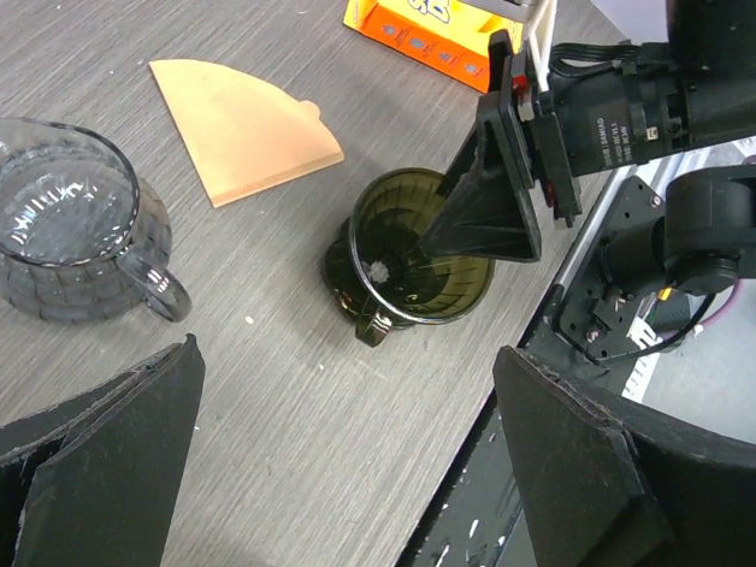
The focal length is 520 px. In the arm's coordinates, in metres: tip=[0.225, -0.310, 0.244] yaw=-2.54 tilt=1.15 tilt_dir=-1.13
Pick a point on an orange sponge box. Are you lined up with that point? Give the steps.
Orange sponge box: pixel (438, 30)
Spot straight below the gripper: (244, 396)
Error right in the image ≈ 0.137 m
Error up in the image ≈ 0.299 m
Image right, in the arm's axes = (cos(yaw), sin(yaw)) = (cos(-2.54), sin(-2.54)) = (-0.824, -0.566)
Image up, in the arm's axes = (-sin(yaw), cos(yaw)) = (0.566, -0.824)
Move = error right × image right + error up × image up = 0.137 × (-0.824, -0.566) + 0.299 × (0.566, -0.824) = (0.056, -0.324) m
New position = tip + move = (0.225, -0.310) + (0.056, -0.324) = (0.281, -0.634) m
Length of the move = √(0.056² + (-0.324)²) = 0.329 m
Lined up (within 0.02 m)? 0.329 ≥ 0.02, so no
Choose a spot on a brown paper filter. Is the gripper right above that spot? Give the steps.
Brown paper filter: pixel (258, 137)
Spot straight below the gripper: (244, 396)
Error right in the image ≈ -0.001 m
Error up in the image ≈ 0.196 m
Image right, in the arm's axes = (cos(yaw), sin(yaw)) = (cos(-2.54), sin(-2.54)) = (-0.824, -0.566)
Image up, in the arm's axes = (-sin(yaw), cos(yaw)) = (0.566, -0.824)
Move = error right × image right + error up × image up = -0.001 × (-0.824, -0.566) + 0.196 × (0.566, -0.824) = (0.112, -0.161) m
New position = tip + move = (0.225, -0.310) + (0.112, -0.161) = (0.337, -0.471) m
Length of the move = √(0.112² + (-0.161)²) = 0.196 m
Lined up (within 0.02 m)? 0.196 ≥ 0.02, so no
